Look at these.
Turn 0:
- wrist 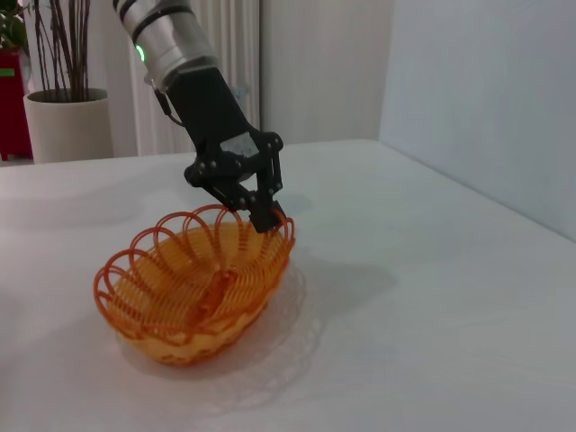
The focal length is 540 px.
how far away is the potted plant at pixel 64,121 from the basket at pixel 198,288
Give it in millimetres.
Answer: The distance separating the basket at pixel 198,288 and the potted plant at pixel 64,121 is roughly 1878 mm.
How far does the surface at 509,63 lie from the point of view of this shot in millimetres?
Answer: From the lens, the surface at 509,63 is about 564 mm away.
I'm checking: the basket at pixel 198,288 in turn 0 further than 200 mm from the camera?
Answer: Yes.
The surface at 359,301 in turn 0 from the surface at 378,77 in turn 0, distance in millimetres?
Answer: The surface at 378,77 in turn 0 lies at a distance from the surface at 359,301 in turn 0 of about 813 mm.
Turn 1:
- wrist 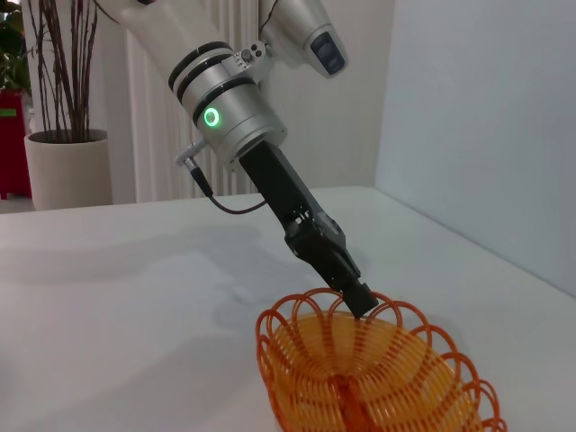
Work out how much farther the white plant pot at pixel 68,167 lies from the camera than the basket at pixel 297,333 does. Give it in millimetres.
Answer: Along the optical axis, the white plant pot at pixel 68,167 lies beyond the basket at pixel 297,333 by 1712 mm.
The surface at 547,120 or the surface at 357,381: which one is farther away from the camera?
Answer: Looking at the surface at 547,120 and the surface at 357,381, the one further back is the surface at 547,120.
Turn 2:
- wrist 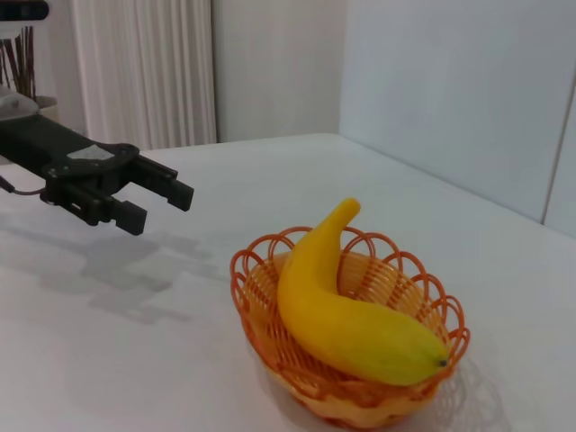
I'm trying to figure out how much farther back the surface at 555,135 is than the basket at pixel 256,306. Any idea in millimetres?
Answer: Along the optical axis, the surface at 555,135 is offset behind the basket at pixel 256,306 by 154 mm.
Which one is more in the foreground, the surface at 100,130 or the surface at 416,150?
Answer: Between the surface at 100,130 and the surface at 416,150, the one that comes first in depth is the surface at 416,150.
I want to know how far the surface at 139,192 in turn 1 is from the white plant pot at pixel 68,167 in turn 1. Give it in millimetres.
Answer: A string stretched from the surface at 139,192 in turn 1 to the white plant pot at pixel 68,167 in turn 1 would measure 410 mm.
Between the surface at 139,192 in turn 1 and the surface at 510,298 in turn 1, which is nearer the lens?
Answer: Comparing the surface at 510,298 in turn 1 with the surface at 139,192 in turn 1, the nearer to the camera is the surface at 510,298 in turn 1.
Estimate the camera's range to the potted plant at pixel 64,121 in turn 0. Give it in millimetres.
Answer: The depth of the potted plant at pixel 64,121 in turn 0 is 2058 mm.
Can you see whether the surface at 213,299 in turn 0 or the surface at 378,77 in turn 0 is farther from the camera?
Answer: When the surface at 213,299 in turn 0 and the surface at 378,77 in turn 0 are compared by camera distance, the farther is the surface at 378,77 in turn 0.
